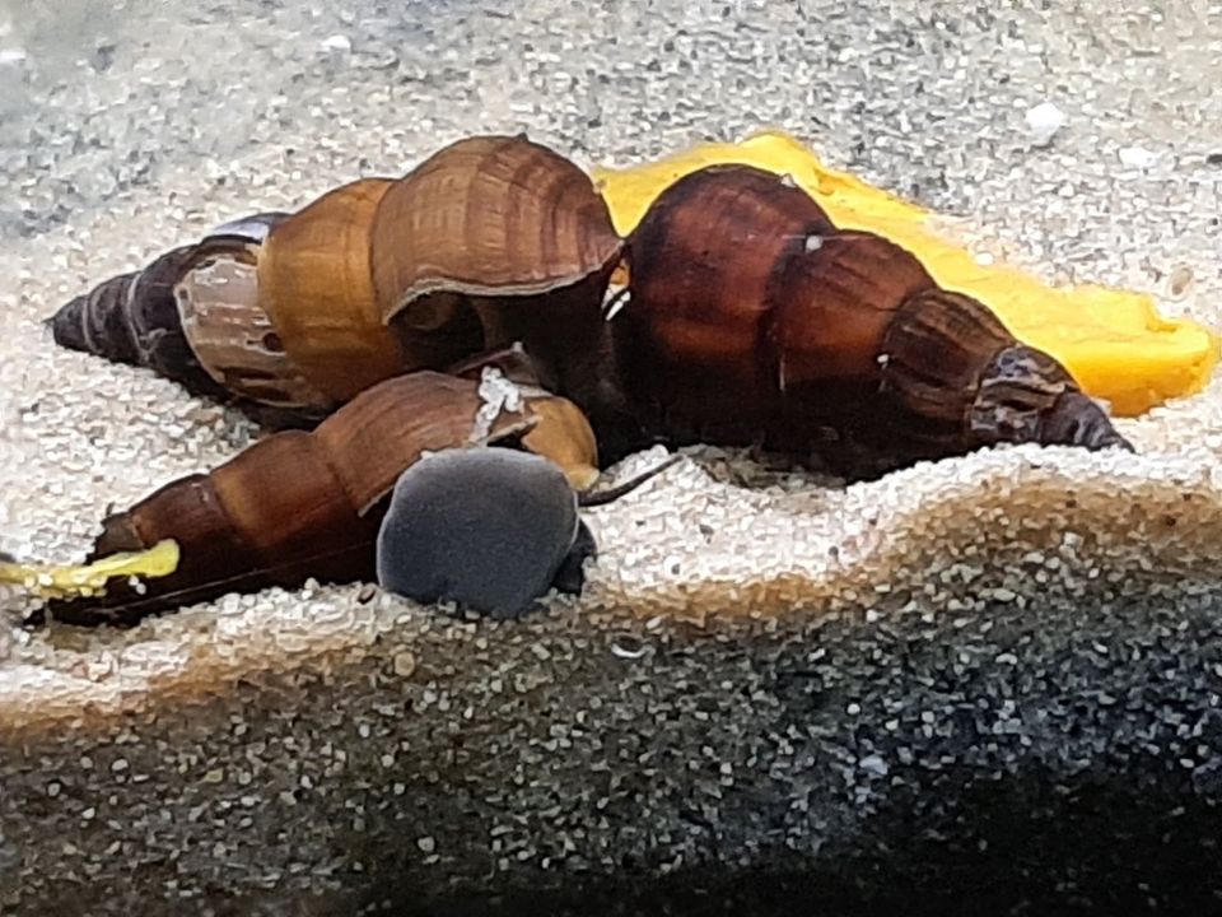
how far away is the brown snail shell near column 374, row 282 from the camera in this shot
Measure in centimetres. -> The brown snail shell near column 374, row 282 sits about 18.0 cm away.
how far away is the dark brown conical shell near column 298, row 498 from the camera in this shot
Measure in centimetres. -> The dark brown conical shell near column 298, row 498 sits about 16.5 cm away.
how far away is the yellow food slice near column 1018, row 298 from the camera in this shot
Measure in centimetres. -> The yellow food slice near column 1018, row 298 sits about 19.4 cm away.
